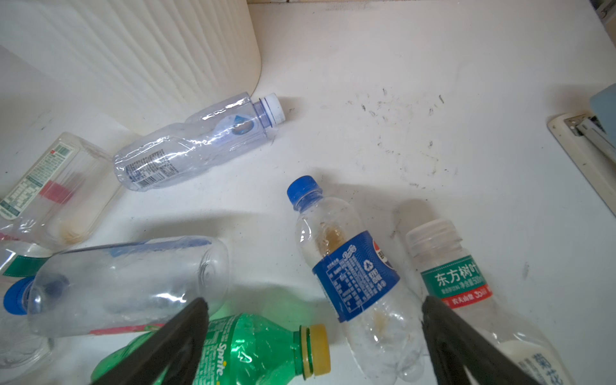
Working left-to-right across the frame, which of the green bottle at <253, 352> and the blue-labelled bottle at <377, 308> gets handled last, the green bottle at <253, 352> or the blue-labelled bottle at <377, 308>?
The blue-labelled bottle
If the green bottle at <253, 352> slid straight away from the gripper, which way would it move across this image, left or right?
Left
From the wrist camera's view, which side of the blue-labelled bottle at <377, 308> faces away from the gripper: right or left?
Right
